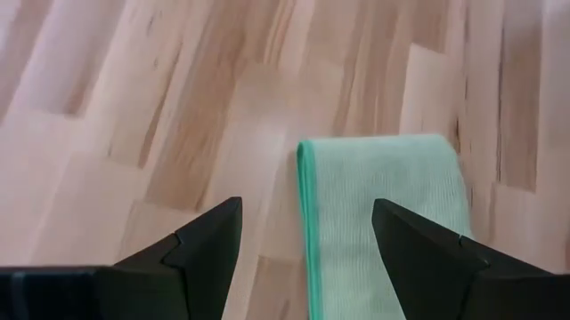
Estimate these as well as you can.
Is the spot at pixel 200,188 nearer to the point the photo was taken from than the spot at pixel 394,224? no
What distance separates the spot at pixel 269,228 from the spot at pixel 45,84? around 6.5 inches
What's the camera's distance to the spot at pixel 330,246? around 7.3 inches
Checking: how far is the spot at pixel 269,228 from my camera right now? around 7.5 inches
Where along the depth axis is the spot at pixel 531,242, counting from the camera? around 8.9 inches
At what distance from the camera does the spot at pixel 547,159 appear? around 9.4 inches
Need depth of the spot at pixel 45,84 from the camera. around 6.9 inches
